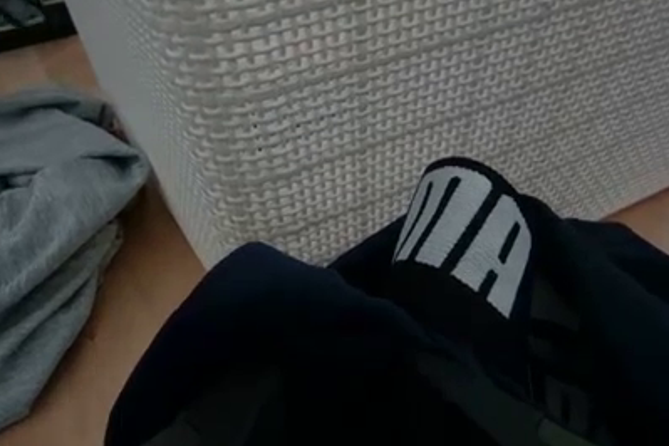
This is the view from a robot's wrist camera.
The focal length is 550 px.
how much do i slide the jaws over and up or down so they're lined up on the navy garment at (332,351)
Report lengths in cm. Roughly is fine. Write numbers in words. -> Left by zero centimetres and up by one centimetre.
